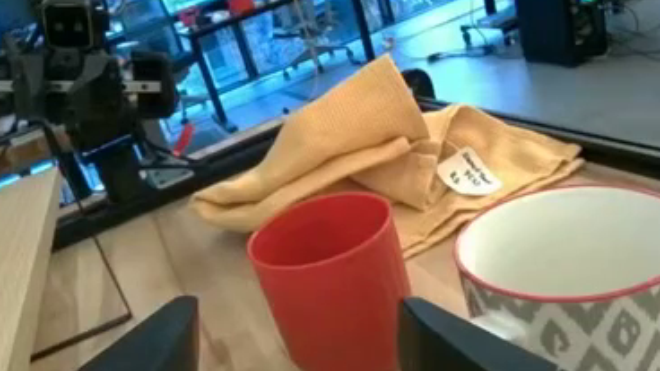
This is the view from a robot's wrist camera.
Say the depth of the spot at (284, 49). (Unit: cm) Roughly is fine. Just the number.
367

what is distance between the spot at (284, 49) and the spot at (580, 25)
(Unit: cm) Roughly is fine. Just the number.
162

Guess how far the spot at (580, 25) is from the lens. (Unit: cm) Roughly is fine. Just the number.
314

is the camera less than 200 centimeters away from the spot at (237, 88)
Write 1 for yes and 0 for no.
0

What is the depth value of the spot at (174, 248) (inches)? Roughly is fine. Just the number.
24

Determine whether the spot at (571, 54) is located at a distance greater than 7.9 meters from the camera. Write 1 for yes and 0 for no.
0

